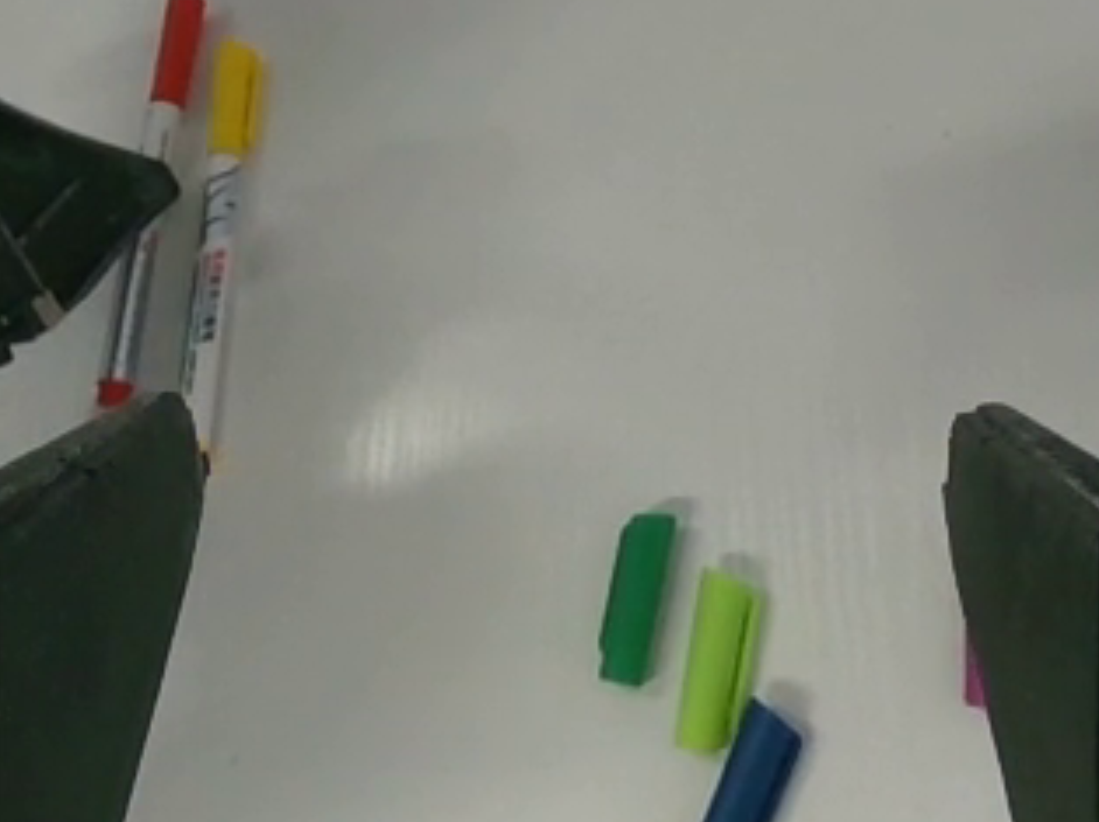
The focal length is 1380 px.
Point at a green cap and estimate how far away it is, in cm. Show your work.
Position in the image: (649, 536)
Opposite edges: (620, 684), (652, 512)
Apparent size = √((652 − 620)² + (684 − 512)²) = 175 px
Real size ≈ 4.1 cm
Depth = focal length × real size ÷ apparent size = 1380 × 4.1 ÷ 175 = 32.3 cm
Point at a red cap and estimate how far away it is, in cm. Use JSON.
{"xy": [183, 12], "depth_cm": 45.4}
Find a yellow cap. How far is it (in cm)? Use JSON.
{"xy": [236, 89], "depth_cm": 43.6}
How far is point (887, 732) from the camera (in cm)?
31.0
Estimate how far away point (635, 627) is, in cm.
33.0
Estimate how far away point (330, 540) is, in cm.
37.5
